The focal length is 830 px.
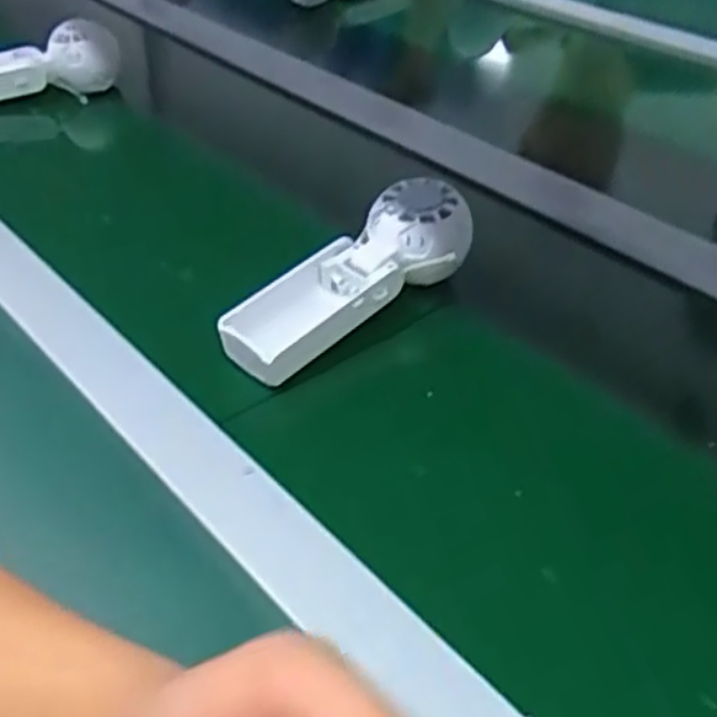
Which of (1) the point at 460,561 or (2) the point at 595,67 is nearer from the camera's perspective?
(1) the point at 460,561

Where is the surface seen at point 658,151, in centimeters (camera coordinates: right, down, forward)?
(46.3, -31.8, 129.4)

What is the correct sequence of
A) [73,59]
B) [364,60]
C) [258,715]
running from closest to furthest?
1. [258,715]
2. [73,59]
3. [364,60]

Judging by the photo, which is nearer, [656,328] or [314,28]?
[656,328]

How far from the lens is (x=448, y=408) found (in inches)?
21.21

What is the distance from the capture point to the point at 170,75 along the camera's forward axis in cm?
96.6

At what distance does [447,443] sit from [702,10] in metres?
0.865

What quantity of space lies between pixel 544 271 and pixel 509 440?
0.117 metres

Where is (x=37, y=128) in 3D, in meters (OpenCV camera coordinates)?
(-0.298, -0.214, 0.768)

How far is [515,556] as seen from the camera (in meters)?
0.520

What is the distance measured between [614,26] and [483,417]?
2.163 feet

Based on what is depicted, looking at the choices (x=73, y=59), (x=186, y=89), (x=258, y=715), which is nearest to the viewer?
(x=258, y=715)

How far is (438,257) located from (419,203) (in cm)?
3.5

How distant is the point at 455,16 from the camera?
1.073 meters

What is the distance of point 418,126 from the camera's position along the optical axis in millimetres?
717

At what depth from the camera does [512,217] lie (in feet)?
1.923

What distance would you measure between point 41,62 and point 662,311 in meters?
0.565

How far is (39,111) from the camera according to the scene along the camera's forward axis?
75.6 cm

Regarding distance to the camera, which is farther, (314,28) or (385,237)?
(314,28)

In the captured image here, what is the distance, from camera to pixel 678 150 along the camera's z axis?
49.92 inches

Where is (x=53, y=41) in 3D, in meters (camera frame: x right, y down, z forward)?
(-0.272, -0.283, 0.740)

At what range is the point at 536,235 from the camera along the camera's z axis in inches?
22.53
